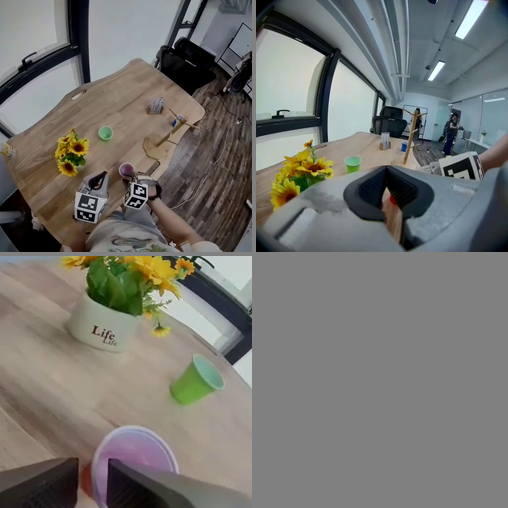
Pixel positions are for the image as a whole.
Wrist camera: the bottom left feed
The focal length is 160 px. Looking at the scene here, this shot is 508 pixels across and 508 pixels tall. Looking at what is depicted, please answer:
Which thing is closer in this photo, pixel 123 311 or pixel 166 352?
pixel 123 311

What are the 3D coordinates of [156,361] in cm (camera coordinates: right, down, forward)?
(6.9, -4.5, 35.3)

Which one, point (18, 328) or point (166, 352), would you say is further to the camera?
point (166, 352)

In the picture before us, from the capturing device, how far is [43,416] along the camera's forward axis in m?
0.169

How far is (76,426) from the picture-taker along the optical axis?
18.3 cm

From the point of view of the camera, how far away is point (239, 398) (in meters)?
0.477

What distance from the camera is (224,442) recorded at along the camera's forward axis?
305 mm

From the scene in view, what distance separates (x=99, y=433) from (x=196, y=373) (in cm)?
17.6

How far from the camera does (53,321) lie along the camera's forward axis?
0.274m

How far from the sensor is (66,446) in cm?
16.3

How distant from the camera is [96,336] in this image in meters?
0.261

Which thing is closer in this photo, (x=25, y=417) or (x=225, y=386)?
(x=25, y=417)

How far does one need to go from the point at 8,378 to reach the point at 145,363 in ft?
0.815

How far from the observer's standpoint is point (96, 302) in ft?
0.749

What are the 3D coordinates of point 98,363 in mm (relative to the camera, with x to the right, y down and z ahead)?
(-46, -31, 262)

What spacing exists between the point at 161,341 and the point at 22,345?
0.336 meters

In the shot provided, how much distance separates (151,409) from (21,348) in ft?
0.749
